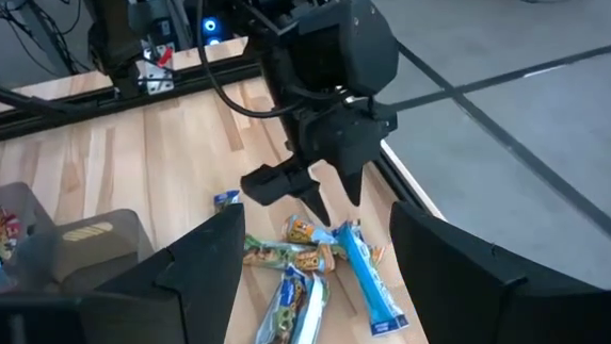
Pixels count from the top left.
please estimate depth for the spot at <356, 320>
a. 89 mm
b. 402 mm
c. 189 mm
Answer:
b.
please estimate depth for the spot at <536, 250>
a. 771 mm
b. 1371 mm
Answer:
b.
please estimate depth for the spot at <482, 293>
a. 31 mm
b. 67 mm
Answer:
b.
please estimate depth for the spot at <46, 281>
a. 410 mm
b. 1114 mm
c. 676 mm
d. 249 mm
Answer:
a.
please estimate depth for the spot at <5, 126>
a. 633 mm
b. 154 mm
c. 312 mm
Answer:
a.
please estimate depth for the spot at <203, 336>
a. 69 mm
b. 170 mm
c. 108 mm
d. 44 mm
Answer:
a.
